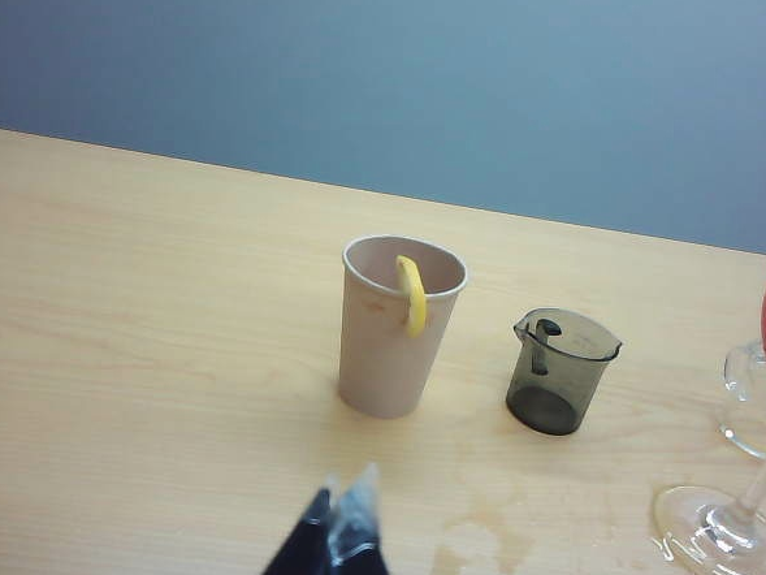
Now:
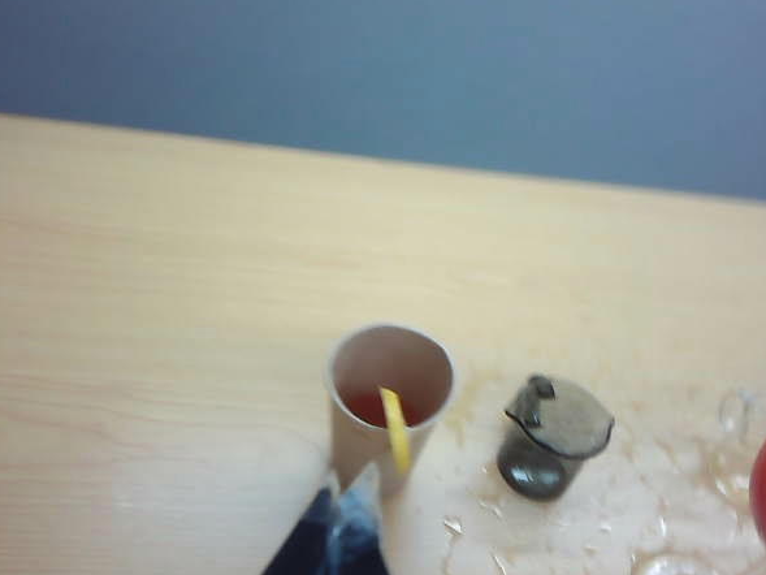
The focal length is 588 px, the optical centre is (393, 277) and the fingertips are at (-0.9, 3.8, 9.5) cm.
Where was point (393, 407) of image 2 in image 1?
[413, 272]
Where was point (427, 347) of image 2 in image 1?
[437, 252]
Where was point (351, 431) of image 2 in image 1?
[367, 307]
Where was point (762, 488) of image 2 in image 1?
out of view
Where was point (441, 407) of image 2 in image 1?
[456, 287]
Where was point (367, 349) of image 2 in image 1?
[382, 250]
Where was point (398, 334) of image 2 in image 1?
[409, 243]
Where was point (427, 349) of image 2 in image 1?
[437, 253]
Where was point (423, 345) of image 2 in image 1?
[433, 250]
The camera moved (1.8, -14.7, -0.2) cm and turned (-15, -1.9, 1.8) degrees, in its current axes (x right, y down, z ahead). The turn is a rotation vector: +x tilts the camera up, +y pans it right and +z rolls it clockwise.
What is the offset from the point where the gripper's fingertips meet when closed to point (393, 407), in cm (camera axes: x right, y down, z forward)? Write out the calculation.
Match in image 1: (413, 272)
Lens distortion: small
Without the rotation = (413, 272) rotated by (15, 1.9, -1.8) degrees = (431, 113)
Parallax in y = 113 − 407 = -294 px
Pixels from centre = 113 − 277 = -164 px
Depth = (focal length × move down − pixels from centre × move ahead) / parallax = (588 × (-14.7) − (-164) × (-0.2)) / (-294) = (-8643.6 − 32.8) / (-294) = -8676.4 / (-294) = 29.5 cm
Right of the camera = (x − centre x) × depth / focal length = (393 − 393) × 29.5 / 588 = 0.0 cm
Down from the camera = (y − centre y) × depth / focal length = (407 − 277) × 29.5 / 588 = 6.5 cm
Offset = (right, down, depth) − fingertips = (0.0, 6.5, 29.5) − (-0.9, 3.8, 9.5) = (0.9, 2.7, 20.0) cm
Between the fingers? no
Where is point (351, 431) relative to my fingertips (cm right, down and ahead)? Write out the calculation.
Match in image 1: (367, 307)
Lens distortion: small
Without the rotation = (367, 307) rotated by (15, 1.9, -1.8) degrees = (385, 152)
Parallax in y = 152 − 431 = -279 px
Pixels from centre = 152 − 277 = -125 px
Depth = (focal length × move down − pixels from centre × move ahead) / parallax = (588 × (-14.7) − (-125) × (-0.2)) / (-279) = (-8643.6 − 25) / (-279) = -8668.6 / (-279) = 31.1 cm
Right of the camera = (x − centre x) × depth / focal length = (351 − 393) × 31.1 / 588 = -2.2 cm
Down from the camera = (y − centre y) × depth / focal length = (431 − 277) × 31.1 / 588 = 8.1 cm
Offset = (right, down, depth) − fingertips = (-2.2, 8.1, 31.1) − (-0.9, 3.8, 9.5) = (-1.3, 4.3, 21.6) cm
Between the fingers? no
